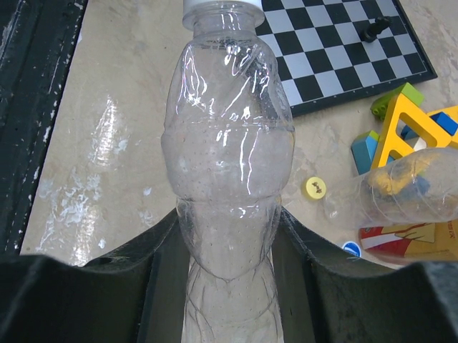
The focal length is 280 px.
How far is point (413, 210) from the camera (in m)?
0.240
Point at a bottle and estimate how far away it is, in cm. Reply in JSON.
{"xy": [413, 189], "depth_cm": 23.2}
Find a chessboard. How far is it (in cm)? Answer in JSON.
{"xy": [328, 68], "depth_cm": 39.6}
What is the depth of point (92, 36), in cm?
33.6
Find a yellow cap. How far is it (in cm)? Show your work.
Position in the image: (313, 187)
Endpoints: (304, 182), (325, 193)
Size in pixels = sqrt((325 - 304)^2 + (193 - 182)^2) = 24 px
True size ≈ 3.1 cm
Distance = focal length * true size / size in pixels = 280 * 3.1 / 24 = 36.2 cm
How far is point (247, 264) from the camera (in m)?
0.101
